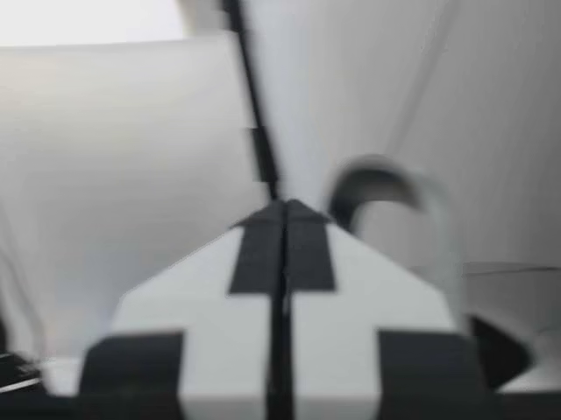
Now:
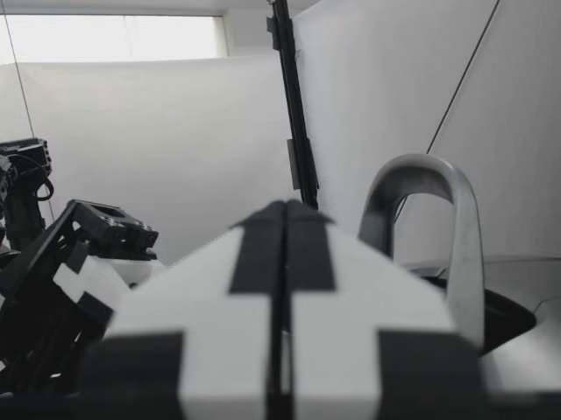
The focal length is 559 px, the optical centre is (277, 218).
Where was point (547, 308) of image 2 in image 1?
[546, 341]
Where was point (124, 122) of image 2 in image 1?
[66, 114]
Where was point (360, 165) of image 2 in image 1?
[323, 156]
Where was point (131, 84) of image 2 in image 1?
[72, 72]
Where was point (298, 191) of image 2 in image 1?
[260, 184]
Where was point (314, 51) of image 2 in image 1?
[269, 32]
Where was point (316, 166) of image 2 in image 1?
[277, 157]
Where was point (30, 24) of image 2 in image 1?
out of view
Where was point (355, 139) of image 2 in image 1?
[317, 127]
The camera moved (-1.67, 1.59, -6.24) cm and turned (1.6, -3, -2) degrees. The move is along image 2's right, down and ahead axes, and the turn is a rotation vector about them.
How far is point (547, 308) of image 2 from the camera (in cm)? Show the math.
In image 1: (546, 341)
Lens distortion: small
With the camera's turn undone = (546, 341) rotated by (-1.6, 3, 2) degrees = (580, 371)
Disparity in y = 371 - 308 = 63 px
Pixels from centre = 371 - 218 = 153 px
Depth = (focal length * move down - pixels from centre * move ahead) / disparity = (559 * 1.59 - 153 * (-6.24)) / 63 = (888.81 - (-954.72)) / 63 = 1843.53 / 63 = 29.3 cm
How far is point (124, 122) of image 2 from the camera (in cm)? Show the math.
In image 1: (66, 114)
Lens distortion: small
With the camera's turn undone = (66, 114) rotated by (-1.6, 3, 2) degrees = (103, 125)
Disparity in x = 103 - 124 = -21 px
Pixels from centre = 103 - 277 = -174 px
Depth = (focal length * move right - pixels from centre * move ahead) / disparity = (559 * (-1.67) - (-174) * (-6.24)) / (-21) = (-933.53 - 1085.76) / (-21) = -2019.29 / (-21) = 96.2 cm
